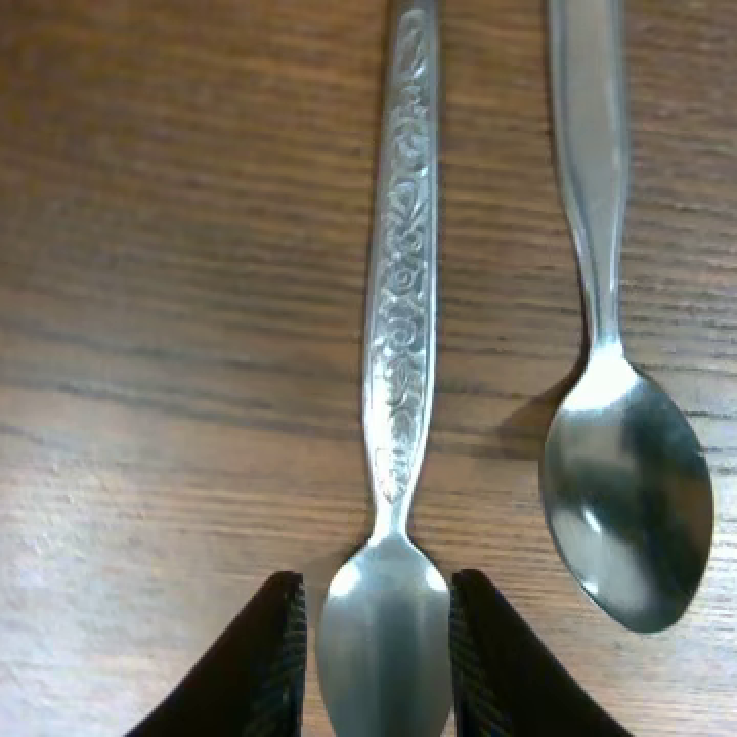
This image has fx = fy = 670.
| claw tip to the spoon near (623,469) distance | 4.4 centimeters |
